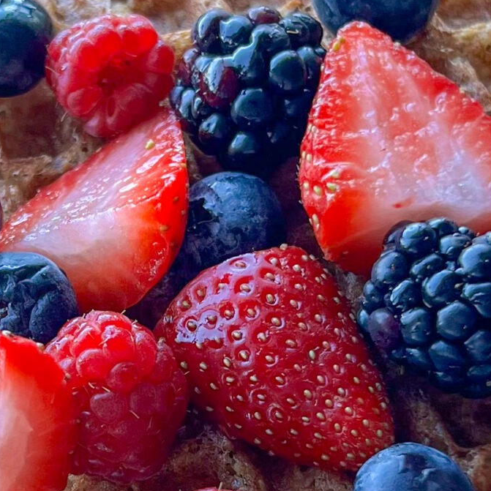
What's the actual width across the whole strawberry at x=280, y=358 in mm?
Best guess: 33 mm.
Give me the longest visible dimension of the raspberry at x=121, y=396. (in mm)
My estimate is 23 mm.
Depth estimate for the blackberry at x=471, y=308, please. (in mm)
299 mm, roughly.
